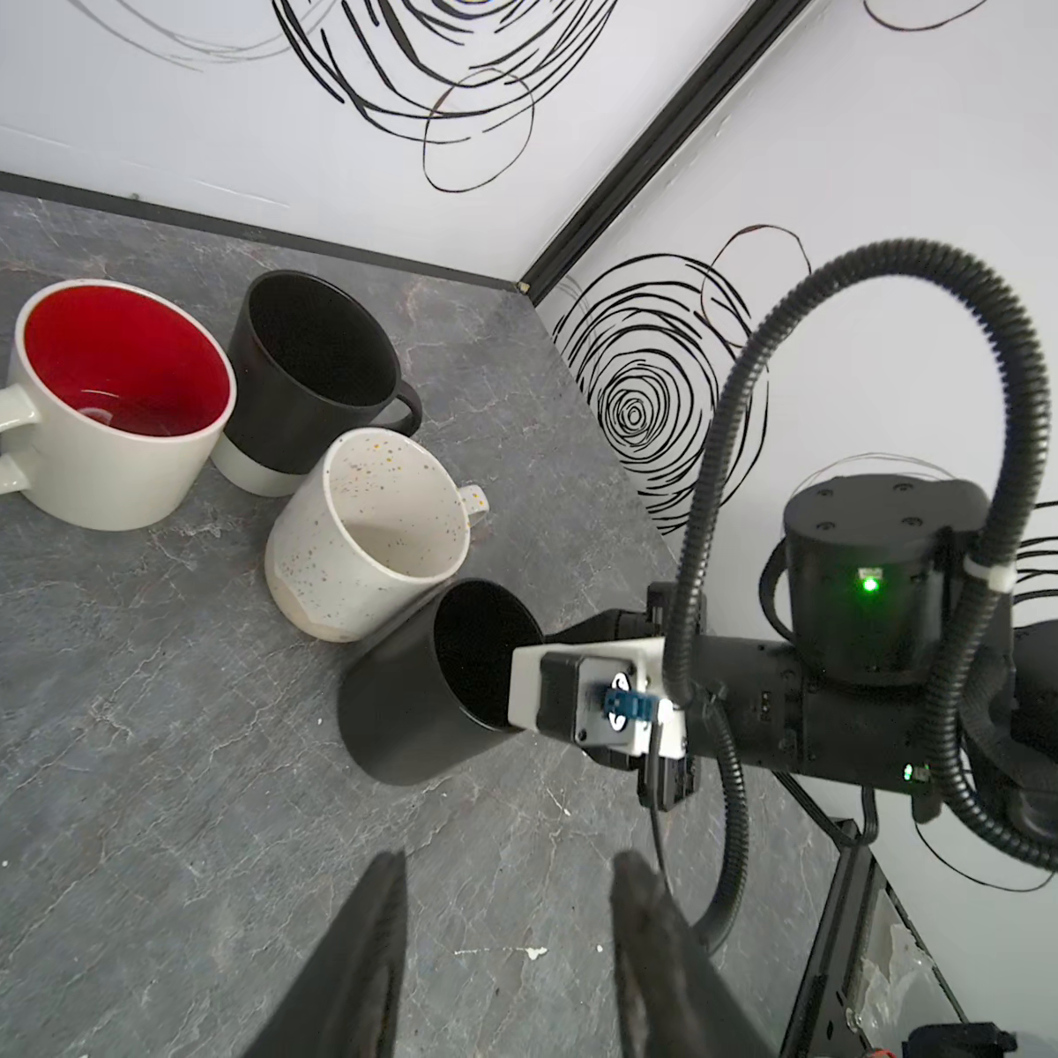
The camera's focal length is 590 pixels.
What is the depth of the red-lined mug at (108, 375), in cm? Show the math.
True size ≈ 10.8 cm
Opposite edges: (33, 504), (156, 295)
Size in the image = √((156 - 33)² + (504 - 295)²) = 243 px
Depth = focal length · true size / size in the image = 590 · 10.8 / 243 = 26.2 cm
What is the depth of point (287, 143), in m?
0.47
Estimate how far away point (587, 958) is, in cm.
37.0
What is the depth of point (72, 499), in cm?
27.3
